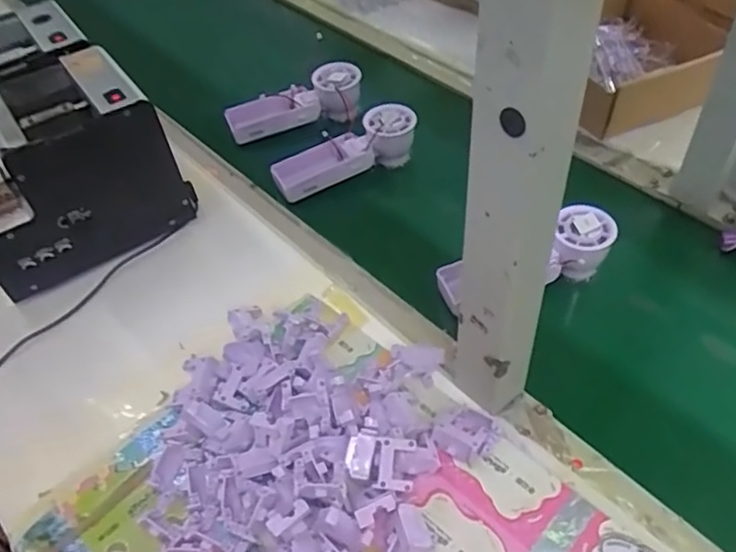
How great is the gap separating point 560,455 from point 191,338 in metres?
0.335

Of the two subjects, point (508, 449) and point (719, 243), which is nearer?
point (508, 449)

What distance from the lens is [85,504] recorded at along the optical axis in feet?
1.551

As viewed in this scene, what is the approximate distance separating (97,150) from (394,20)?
0.636 meters

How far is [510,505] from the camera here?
0.439 metres

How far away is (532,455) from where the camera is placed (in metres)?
0.462

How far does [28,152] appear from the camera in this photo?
21.56 inches

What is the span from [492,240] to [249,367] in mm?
247

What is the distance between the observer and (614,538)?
417 mm

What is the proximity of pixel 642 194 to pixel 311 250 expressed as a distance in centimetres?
36.8

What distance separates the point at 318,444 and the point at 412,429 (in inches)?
2.70

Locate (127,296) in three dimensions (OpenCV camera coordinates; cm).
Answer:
(-23.0, 1.9, 62.5)

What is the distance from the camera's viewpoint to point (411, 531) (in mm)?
421

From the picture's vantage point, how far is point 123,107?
22.19 inches

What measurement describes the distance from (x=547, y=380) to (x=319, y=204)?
31.8cm

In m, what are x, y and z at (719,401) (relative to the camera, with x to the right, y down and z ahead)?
(0.291, 0.104, 0.508)

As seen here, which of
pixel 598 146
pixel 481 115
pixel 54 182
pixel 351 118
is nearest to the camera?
pixel 481 115

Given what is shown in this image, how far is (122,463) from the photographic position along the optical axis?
0.489m

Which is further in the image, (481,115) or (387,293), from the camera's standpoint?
(387,293)

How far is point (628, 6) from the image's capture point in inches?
33.22

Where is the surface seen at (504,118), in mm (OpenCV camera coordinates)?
(66, -76, 302)

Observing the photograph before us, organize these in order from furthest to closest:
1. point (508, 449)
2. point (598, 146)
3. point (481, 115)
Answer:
1. point (598, 146)
2. point (508, 449)
3. point (481, 115)

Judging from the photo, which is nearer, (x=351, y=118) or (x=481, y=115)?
(x=481, y=115)
